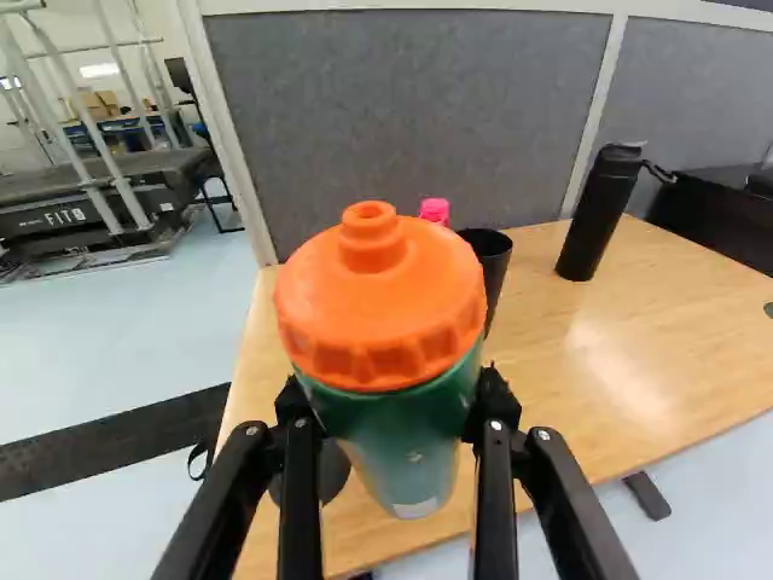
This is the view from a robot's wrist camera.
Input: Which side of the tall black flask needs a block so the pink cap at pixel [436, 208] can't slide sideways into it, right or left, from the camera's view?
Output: Left.
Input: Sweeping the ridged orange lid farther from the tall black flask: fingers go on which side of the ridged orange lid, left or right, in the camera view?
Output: Right.
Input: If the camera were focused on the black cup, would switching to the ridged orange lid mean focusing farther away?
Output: No.
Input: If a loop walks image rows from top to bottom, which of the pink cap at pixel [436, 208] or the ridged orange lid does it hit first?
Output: The pink cap.
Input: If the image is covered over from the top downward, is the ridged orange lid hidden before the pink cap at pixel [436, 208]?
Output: No.
